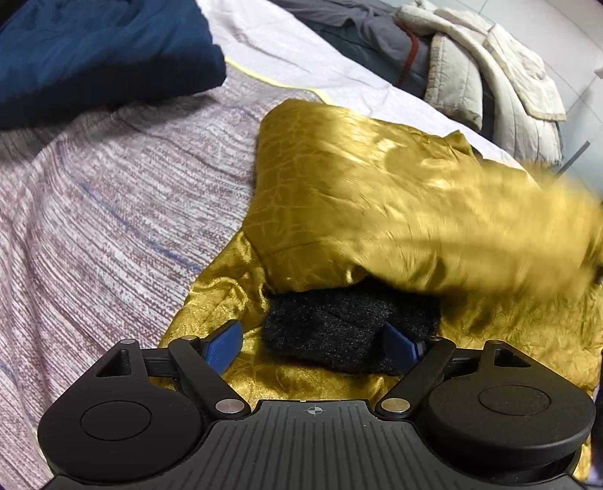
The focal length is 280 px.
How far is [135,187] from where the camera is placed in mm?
188

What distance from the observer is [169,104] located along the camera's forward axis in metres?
0.238

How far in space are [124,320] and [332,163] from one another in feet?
0.520

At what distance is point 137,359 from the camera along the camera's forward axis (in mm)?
77

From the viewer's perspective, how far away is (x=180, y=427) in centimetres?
4.9

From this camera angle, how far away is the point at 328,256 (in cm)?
12.8

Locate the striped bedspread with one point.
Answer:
(106, 211)

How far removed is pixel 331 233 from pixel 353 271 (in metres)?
0.020

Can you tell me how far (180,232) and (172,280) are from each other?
0.121 feet

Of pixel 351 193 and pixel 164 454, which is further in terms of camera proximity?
pixel 351 193

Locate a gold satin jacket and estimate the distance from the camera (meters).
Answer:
(377, 196), 0.140 meters

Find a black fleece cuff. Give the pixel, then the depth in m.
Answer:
(347, 324), 0.136 m

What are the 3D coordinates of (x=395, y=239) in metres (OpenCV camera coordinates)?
(0.041, -0.007, 0.134)

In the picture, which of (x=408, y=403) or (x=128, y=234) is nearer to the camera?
(x=408, y=403)

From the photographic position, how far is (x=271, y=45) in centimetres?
33.4

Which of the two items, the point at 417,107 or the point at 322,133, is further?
the point at 417,107

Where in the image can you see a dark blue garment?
[94, 53]

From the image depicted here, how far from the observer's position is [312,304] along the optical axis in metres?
0.137

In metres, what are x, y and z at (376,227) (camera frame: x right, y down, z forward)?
(0.031, -0.013, 0.134)

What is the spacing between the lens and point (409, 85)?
0.614 meters
